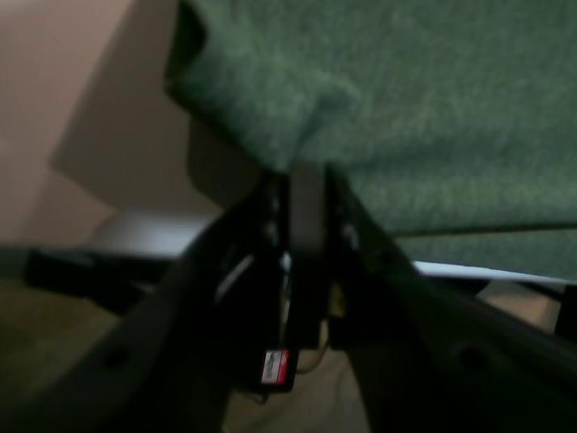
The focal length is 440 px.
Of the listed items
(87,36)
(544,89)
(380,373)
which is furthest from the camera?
(544,89)

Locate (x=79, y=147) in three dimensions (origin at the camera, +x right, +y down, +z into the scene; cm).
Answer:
(-6.3, -2.1, 13.4)

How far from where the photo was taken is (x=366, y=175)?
0.515 ft

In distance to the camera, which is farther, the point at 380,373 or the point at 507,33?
the point at 507,33

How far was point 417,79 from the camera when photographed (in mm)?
162

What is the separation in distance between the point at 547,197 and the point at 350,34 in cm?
11.4

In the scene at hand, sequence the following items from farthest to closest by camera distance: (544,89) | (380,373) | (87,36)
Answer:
1. (544,89)
2. (87,36)
3. (380,373)

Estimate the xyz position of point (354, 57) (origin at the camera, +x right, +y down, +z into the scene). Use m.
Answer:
(0.023, -0.055, 0.152)

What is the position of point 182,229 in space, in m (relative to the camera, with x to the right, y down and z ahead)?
(-0.035, 0.004, 0.148)

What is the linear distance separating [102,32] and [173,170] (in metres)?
0.045

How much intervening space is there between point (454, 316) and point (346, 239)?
27mm

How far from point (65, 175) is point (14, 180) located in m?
0.013

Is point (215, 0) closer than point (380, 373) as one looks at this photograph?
No

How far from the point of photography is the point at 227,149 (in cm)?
14.8

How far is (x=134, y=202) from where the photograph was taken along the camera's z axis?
0.142 metres

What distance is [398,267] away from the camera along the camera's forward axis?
0.080 meters

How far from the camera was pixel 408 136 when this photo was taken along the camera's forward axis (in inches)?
6.26

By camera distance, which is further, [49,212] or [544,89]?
[544,89]

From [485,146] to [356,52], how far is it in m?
0.067

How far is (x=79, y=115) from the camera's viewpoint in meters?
0.132

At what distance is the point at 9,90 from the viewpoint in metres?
0.125

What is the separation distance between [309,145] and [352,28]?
0.044 m

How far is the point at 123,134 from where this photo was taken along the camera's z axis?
13.7 cm
